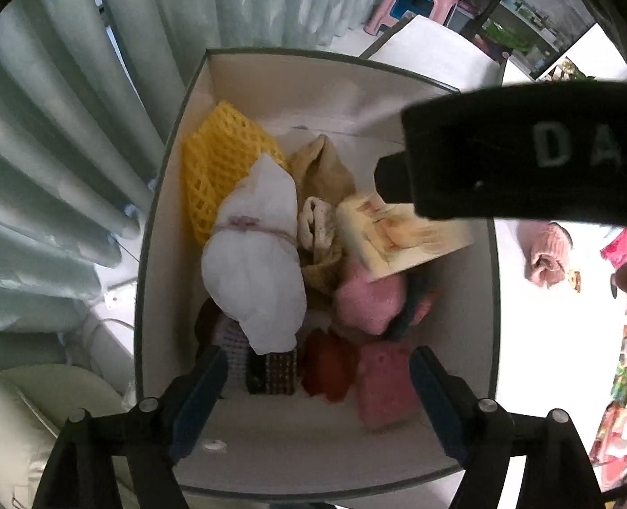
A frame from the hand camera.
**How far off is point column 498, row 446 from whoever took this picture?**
4.8 cm

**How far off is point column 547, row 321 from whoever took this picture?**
24.9 cm

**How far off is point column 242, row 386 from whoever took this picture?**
15.8 cm

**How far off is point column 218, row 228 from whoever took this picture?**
15.2 cm

